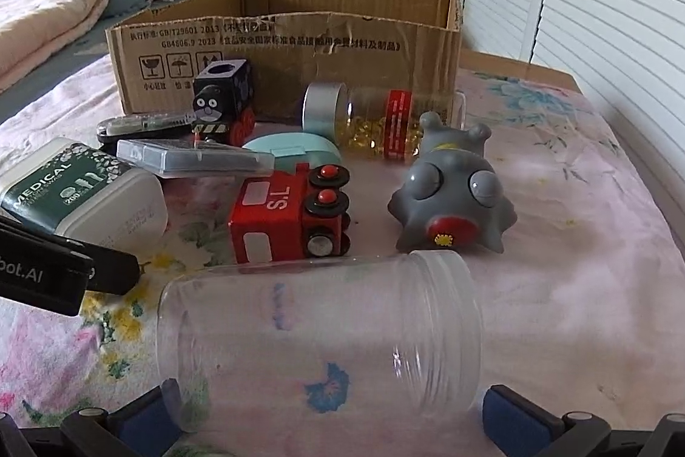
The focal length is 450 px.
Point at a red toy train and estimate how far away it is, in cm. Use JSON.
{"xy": [284, 215], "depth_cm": 18.1}
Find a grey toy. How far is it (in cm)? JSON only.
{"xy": [449, 201], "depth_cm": 19.2}
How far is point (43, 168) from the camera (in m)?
0.189
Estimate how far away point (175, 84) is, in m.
0.293
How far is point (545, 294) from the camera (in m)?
0.189
